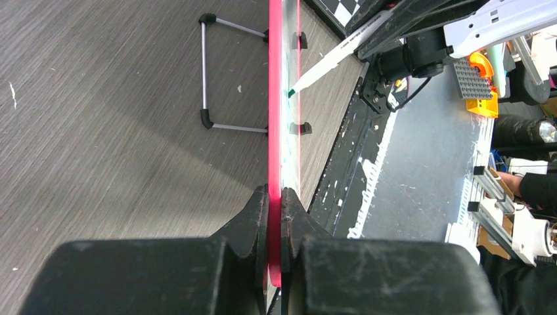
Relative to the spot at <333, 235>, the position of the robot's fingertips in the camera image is higher.
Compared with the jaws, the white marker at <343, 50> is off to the right.
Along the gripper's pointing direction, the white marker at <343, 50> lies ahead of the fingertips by 0.09 m.
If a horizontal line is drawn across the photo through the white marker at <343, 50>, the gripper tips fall below it.
